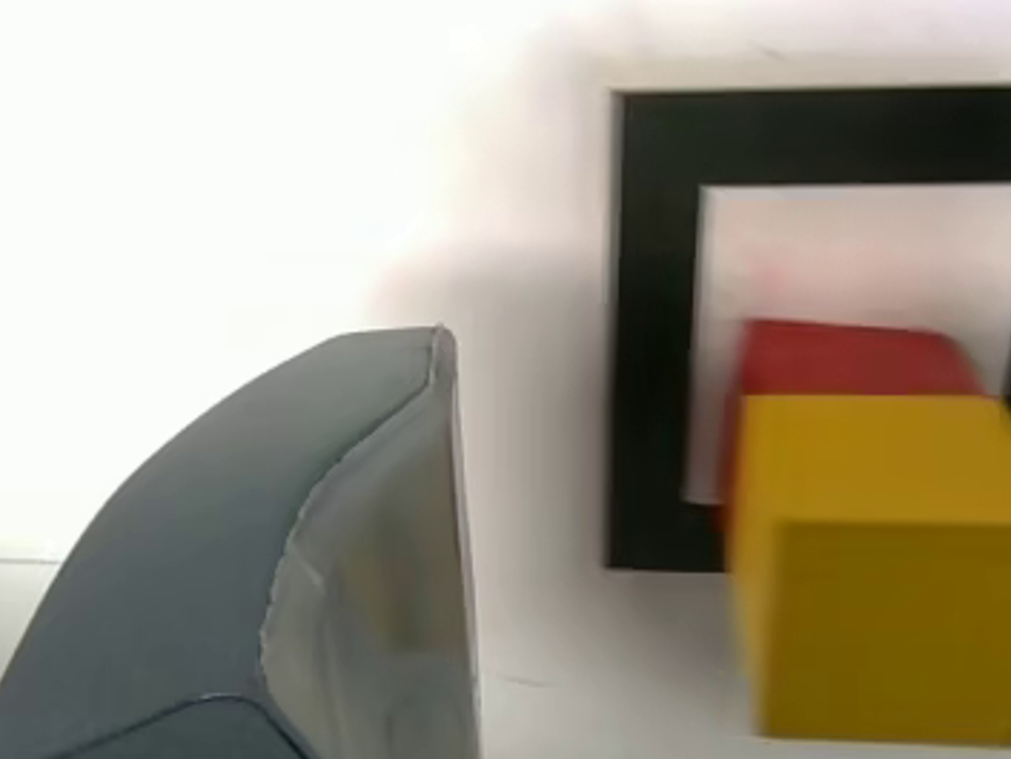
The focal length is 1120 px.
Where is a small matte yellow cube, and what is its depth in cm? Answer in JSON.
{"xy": [897, 525], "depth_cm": 15.6}
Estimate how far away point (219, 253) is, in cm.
23.1
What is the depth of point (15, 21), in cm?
21.3
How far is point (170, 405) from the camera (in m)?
0.249
